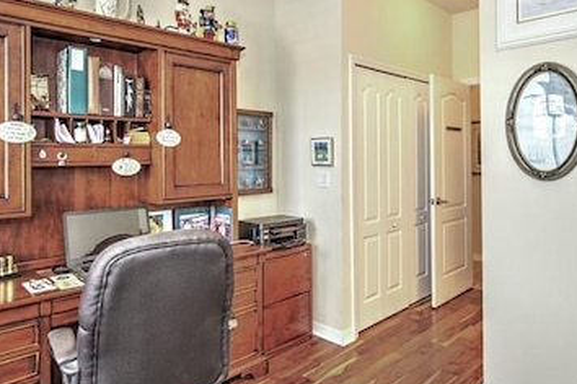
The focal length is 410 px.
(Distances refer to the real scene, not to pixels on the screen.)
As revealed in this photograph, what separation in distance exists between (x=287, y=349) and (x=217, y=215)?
3.47 feet

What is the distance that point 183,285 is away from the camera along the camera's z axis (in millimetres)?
1562

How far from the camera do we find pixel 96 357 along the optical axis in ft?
5.00

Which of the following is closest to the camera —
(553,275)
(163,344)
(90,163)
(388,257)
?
(163,344)

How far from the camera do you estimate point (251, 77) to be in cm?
331

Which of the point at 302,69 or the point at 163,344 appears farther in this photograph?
the point at 302,69

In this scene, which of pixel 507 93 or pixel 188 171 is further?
pixel 188 171

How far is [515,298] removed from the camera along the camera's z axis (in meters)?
2.15

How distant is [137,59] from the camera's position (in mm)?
2602

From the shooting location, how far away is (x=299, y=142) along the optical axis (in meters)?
3.34

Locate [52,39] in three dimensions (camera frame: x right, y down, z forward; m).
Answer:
(-1.26, -0.85, 2.34)

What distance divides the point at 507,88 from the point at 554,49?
0.30 meters

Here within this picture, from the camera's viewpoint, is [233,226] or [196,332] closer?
[196,332]

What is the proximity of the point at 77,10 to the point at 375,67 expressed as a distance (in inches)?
81.3

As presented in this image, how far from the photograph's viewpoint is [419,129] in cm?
373

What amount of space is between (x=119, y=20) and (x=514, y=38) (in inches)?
84.1

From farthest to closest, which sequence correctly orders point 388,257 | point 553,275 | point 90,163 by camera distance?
point 388,257, point 90,163, point 553,275

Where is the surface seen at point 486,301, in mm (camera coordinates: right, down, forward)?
(1134, 614, 2279)

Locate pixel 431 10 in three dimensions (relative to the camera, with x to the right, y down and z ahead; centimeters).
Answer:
(146, -185, 385)

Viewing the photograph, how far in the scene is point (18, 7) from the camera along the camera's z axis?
1.99m

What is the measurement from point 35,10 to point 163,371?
1.74m

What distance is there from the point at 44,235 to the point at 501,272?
250 centimetres

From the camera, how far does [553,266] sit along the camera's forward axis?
1982 millimetres
